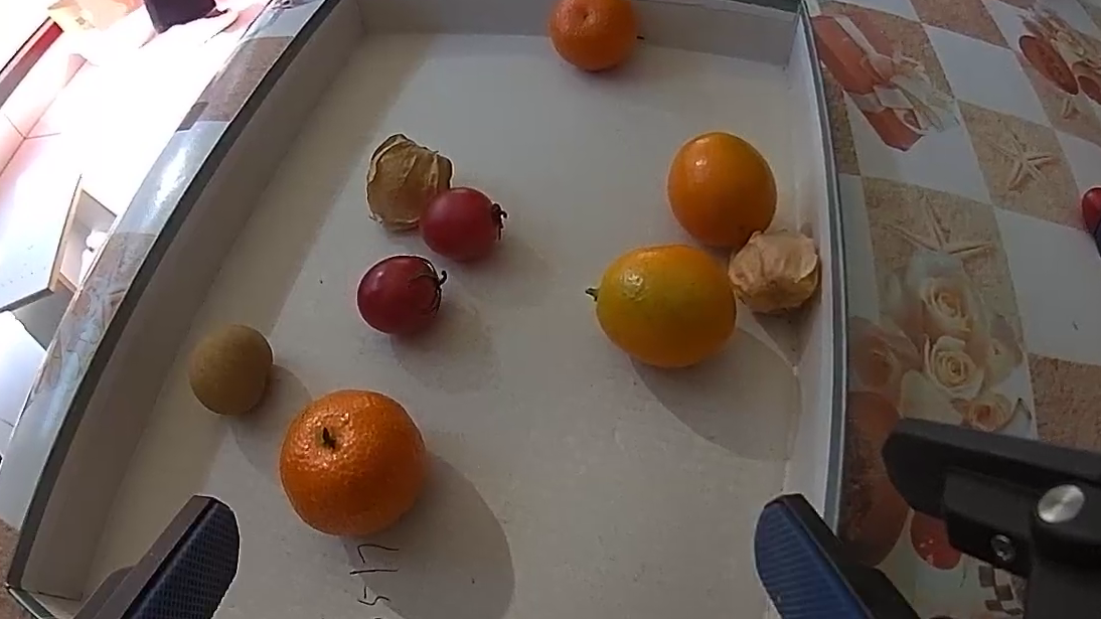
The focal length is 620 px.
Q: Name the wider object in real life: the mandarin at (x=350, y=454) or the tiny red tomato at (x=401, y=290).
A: mandarin
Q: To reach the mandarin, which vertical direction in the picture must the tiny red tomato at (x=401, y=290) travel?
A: down
